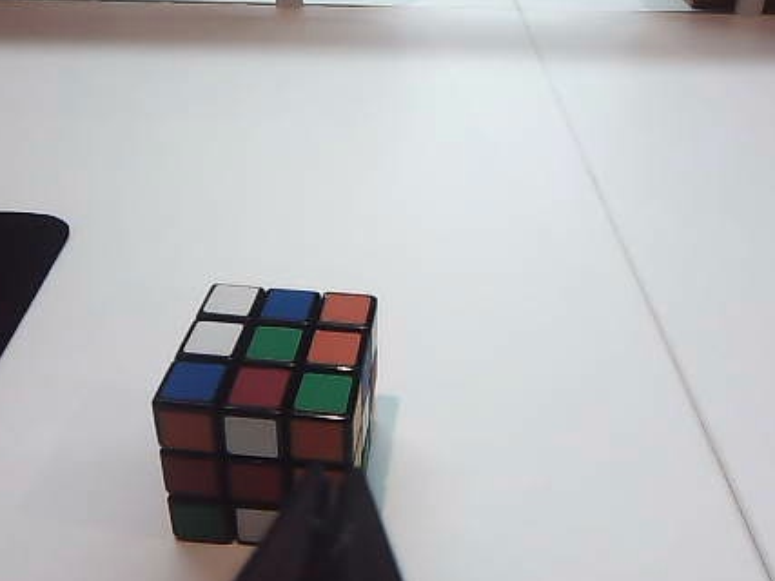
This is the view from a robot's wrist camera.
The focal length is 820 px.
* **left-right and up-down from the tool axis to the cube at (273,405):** Left 3cm; down 9cm.
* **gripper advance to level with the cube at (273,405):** 10cm.
